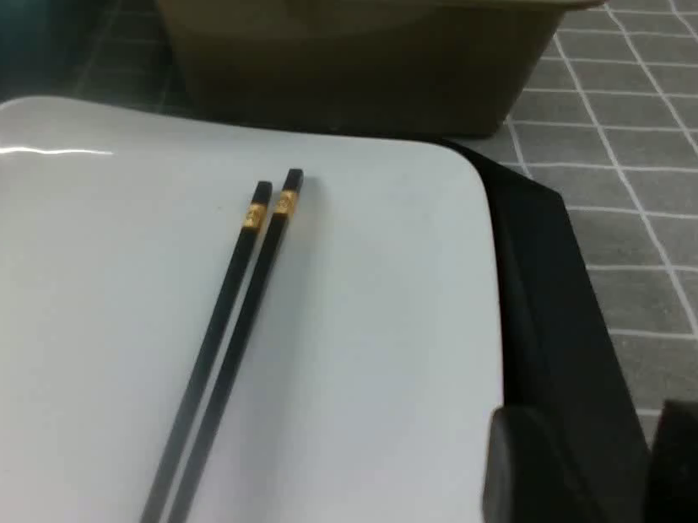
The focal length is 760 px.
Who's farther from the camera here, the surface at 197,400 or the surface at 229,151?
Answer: surface at 229,151
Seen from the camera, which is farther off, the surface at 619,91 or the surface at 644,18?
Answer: surface at 644,18
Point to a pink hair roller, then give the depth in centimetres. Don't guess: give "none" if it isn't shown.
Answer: none
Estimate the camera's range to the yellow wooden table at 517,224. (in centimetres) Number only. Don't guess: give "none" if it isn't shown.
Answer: none
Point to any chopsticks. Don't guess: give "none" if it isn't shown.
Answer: 236,341
